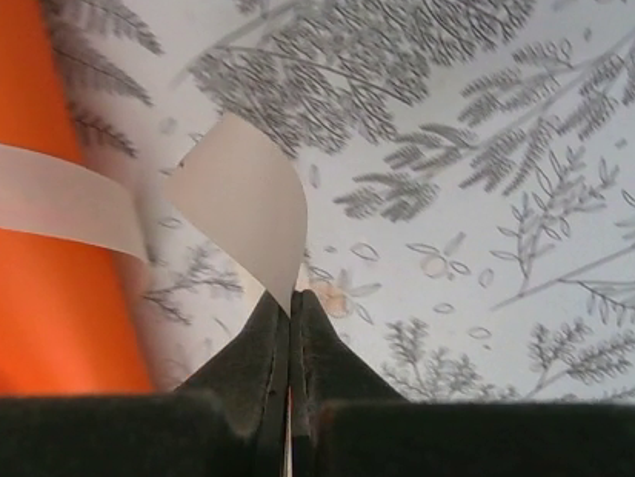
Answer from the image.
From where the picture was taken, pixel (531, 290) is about 8.1 in away.
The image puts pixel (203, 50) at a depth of 7.8 in.
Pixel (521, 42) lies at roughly 7.2 in from the camera.
